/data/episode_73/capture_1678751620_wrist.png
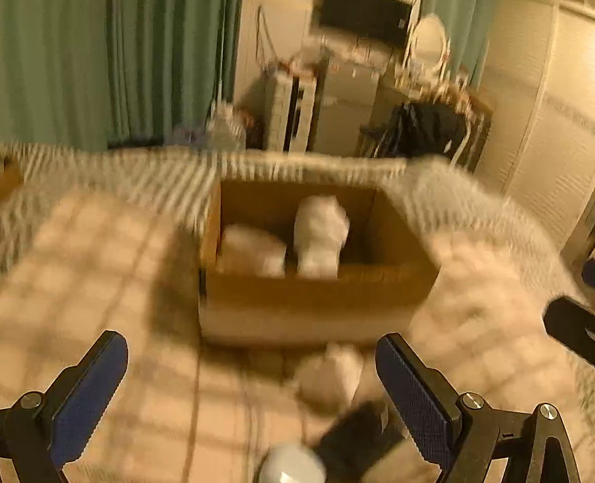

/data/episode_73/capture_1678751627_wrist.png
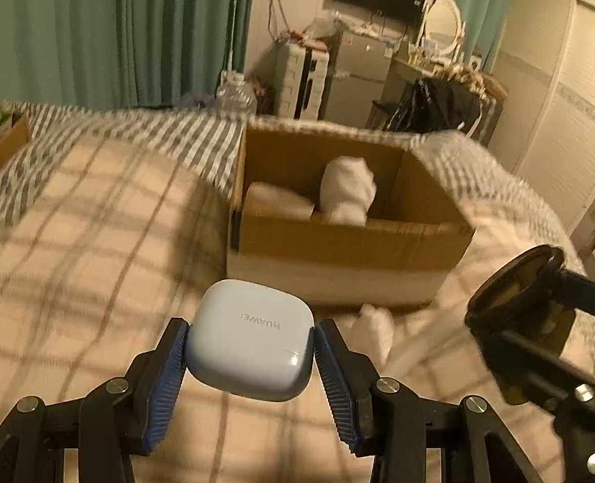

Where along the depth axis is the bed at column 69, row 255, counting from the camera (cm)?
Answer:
Roughly 20.1 cm.
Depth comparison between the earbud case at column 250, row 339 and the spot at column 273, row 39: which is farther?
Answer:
The spot at column 273, row 39.
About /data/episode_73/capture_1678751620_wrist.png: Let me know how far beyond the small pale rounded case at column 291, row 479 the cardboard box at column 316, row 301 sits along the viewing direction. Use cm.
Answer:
Roughly 8.9 cm.
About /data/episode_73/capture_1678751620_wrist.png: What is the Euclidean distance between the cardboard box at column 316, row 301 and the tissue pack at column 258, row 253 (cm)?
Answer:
Roughly 12.2 cm.
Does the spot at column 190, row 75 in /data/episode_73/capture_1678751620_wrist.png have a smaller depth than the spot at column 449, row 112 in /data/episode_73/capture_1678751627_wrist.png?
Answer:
No.
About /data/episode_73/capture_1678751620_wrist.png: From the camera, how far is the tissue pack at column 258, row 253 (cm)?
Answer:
Roughly 35.7 cm.
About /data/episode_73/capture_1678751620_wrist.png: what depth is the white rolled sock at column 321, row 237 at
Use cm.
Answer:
Roughly 37.7 cm.
